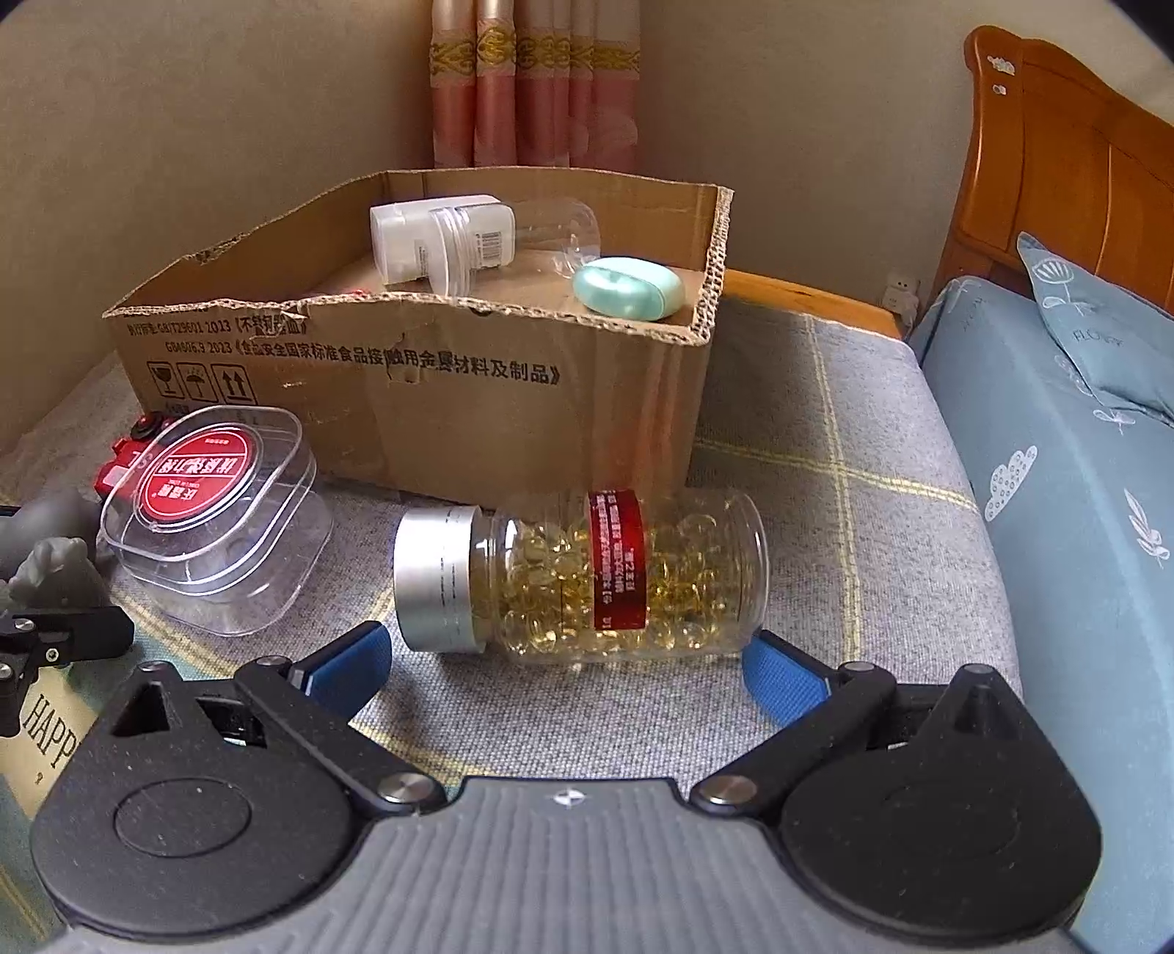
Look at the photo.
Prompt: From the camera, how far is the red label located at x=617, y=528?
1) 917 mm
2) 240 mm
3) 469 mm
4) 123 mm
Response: 4)

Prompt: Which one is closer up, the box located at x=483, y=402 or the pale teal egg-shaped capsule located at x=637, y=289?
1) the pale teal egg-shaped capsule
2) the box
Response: 2)

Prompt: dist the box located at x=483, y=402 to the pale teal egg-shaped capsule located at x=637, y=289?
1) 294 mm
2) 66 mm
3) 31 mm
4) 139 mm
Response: 4)

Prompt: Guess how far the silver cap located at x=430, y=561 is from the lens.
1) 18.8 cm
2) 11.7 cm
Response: 2)

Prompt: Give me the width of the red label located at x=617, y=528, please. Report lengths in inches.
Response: 0.4 in

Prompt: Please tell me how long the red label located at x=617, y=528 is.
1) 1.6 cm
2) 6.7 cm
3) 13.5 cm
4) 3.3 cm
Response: 4)

